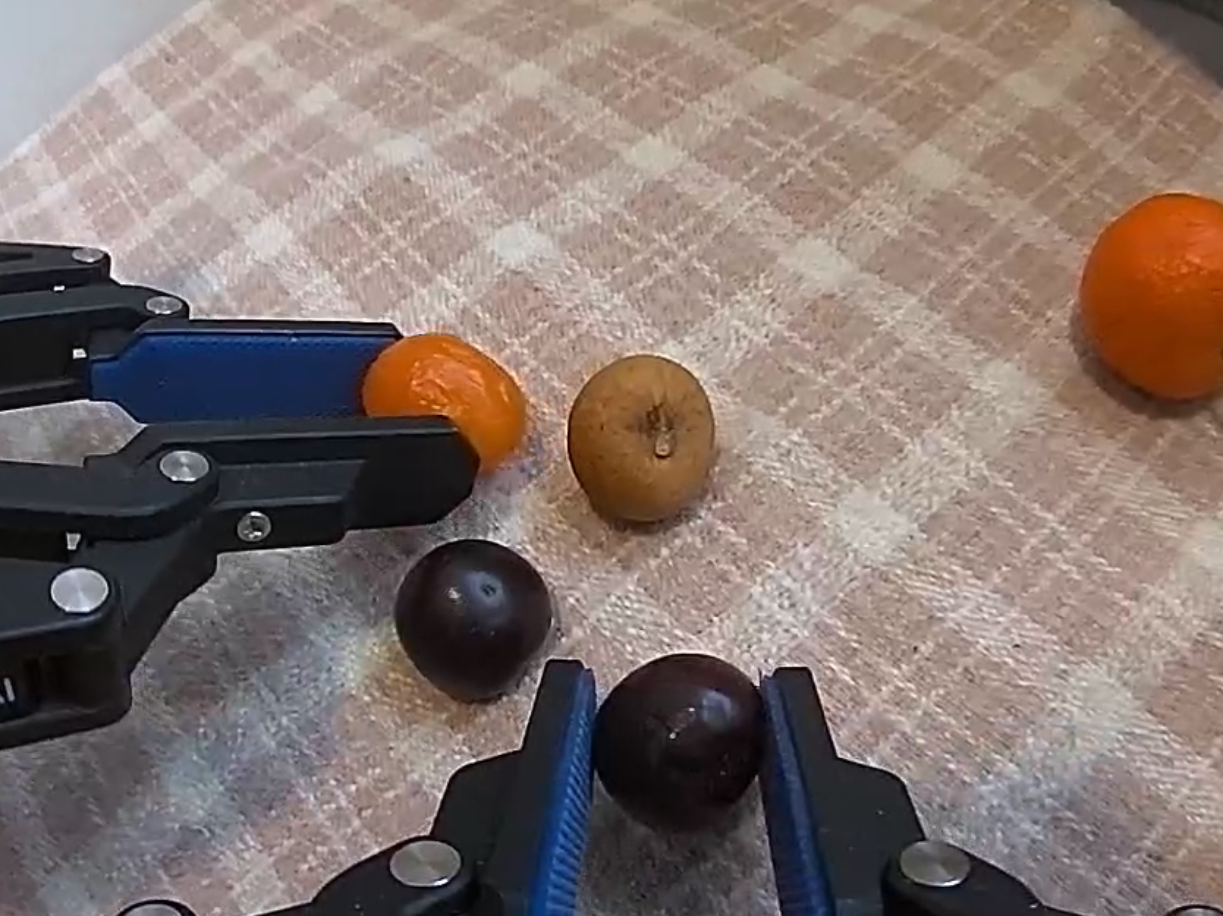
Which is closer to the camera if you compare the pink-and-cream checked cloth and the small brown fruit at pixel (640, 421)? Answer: the small brown fruit
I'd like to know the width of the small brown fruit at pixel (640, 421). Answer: 24 millimeters
